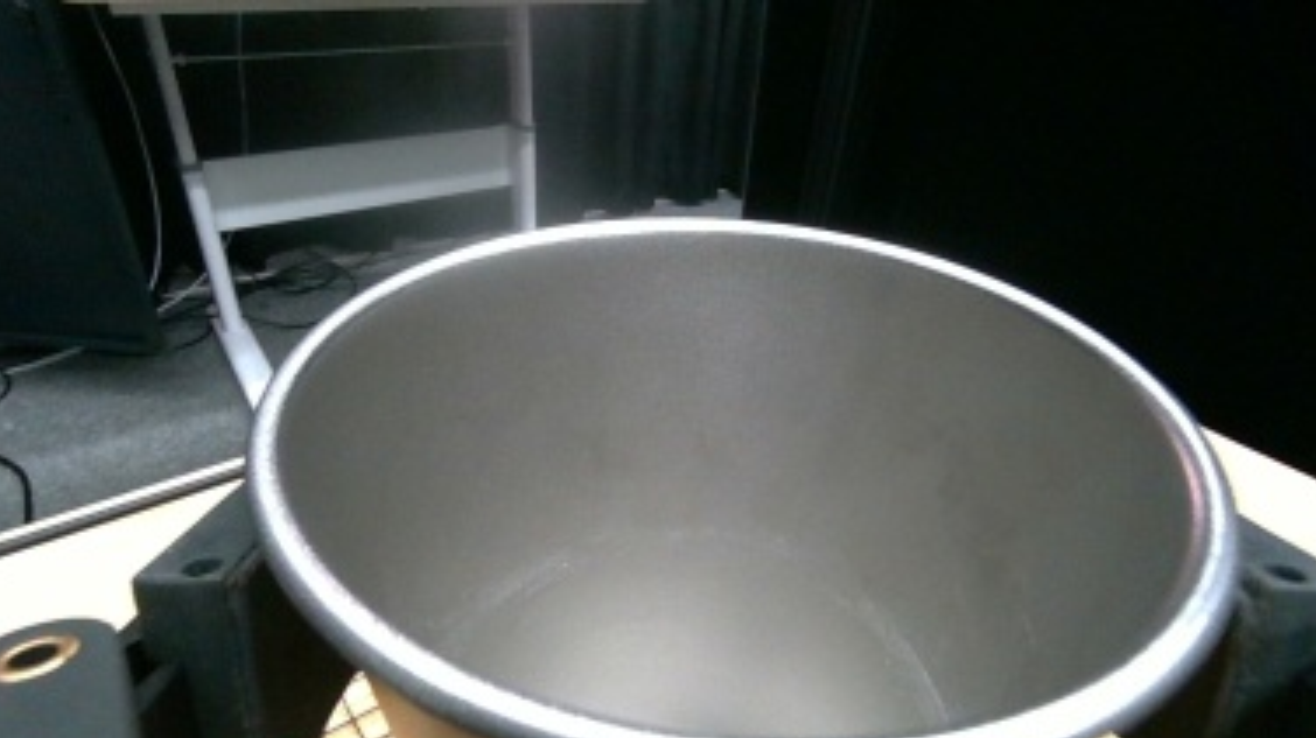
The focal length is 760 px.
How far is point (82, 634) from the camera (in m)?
0.06
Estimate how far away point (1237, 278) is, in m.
0.96
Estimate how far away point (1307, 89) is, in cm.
85.6
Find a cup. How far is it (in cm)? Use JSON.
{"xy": [733, 526], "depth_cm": 13.9}
